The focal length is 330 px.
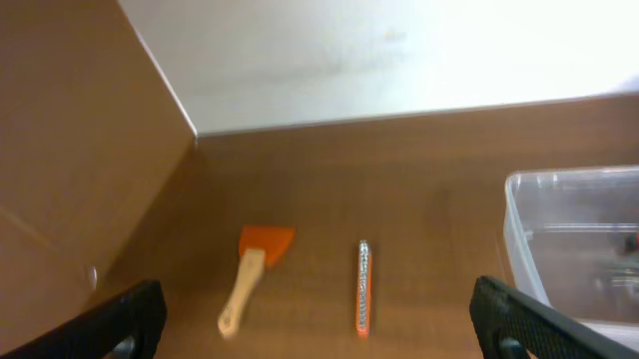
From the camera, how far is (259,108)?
74.8 centimetres

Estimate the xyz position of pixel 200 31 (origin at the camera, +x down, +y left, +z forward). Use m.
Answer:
(-0.298, 0.240, 0.645)

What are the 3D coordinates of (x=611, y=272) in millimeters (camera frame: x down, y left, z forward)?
(112, -352, 387)

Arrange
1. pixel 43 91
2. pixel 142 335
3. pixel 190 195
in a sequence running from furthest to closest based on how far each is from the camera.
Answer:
pixel 190 195 > pixel 43 91 > pixel 142 335

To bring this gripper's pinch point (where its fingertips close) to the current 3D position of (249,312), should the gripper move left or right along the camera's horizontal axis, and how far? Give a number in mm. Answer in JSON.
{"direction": "left", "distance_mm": 100}

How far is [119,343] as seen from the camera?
75 millimetres

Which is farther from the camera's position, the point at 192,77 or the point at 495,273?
the point at 192,77

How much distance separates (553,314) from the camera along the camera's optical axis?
0.223ft

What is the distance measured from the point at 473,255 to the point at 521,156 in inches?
8.68

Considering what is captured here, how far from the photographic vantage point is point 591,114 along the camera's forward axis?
574 mm

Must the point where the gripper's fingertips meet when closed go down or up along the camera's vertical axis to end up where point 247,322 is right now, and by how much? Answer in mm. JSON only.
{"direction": "down", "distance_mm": 165}

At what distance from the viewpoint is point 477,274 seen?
1.387ft

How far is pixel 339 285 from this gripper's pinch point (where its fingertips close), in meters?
0.380

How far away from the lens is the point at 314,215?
0.559m

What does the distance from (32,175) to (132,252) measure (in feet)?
0.664

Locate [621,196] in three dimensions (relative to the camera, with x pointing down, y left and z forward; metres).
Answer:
(0.020, -0.363, 0.386)

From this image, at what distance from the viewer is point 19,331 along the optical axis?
45.2 centimetres

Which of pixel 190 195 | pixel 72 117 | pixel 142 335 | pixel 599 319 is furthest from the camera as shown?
pixel 190 195

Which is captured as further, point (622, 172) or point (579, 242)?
point (579, 242)

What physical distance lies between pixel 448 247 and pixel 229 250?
0.349 metres

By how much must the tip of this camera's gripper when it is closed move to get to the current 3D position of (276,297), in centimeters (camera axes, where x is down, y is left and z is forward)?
(13.6, 6.2, 37.2)

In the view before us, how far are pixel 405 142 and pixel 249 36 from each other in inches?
14.59

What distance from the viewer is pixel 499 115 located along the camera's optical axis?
0.628m

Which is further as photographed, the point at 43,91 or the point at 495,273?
the point at 43,91

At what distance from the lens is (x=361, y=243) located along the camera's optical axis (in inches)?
18.79

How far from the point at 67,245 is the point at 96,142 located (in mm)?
182
